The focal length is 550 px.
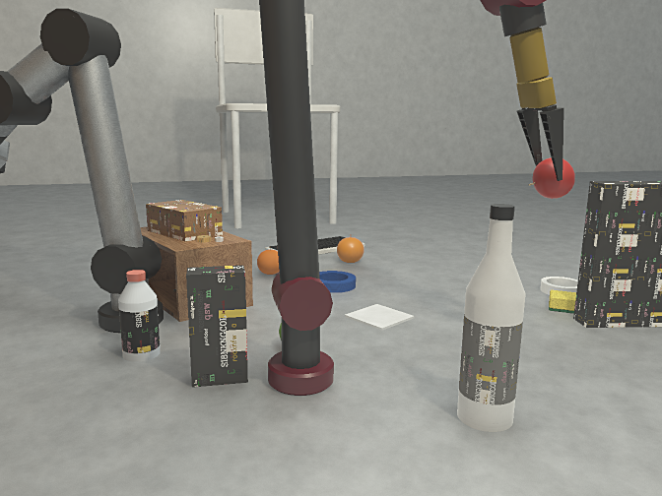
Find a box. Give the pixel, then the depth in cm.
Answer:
(184,219), 116.2 cm

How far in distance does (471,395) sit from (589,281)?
19.89 inches

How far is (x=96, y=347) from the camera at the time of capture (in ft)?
3.234

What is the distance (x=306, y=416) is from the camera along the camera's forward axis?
2.519 feet

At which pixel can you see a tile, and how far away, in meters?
(379, 317), 1.145 meters

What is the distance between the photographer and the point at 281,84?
73.6 cm

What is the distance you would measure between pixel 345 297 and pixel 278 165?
57.6 centimetres

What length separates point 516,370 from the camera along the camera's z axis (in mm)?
733

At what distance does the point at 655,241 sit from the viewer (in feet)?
3.551

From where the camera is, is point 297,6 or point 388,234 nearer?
point 297,6

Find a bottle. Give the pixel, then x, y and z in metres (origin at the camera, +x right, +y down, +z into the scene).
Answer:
(139, 319), at (-0.322, 0.120, 0.917)

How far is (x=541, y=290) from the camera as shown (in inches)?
53.27

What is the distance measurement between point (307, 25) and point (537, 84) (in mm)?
1743

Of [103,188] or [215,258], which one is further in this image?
[215,258]

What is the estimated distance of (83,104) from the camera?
3.237ft

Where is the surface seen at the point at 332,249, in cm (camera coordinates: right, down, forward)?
(0.4, 0.5, 171.4)

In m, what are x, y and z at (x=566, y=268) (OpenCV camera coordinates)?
(0.671, 0.058, 1.569)

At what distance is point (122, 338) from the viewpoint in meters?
0.933

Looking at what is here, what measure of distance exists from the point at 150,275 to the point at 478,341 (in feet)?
2.219

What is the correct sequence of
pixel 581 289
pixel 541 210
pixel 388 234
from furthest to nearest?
pixel 541 210, pixel 388 234, pixel 581 289
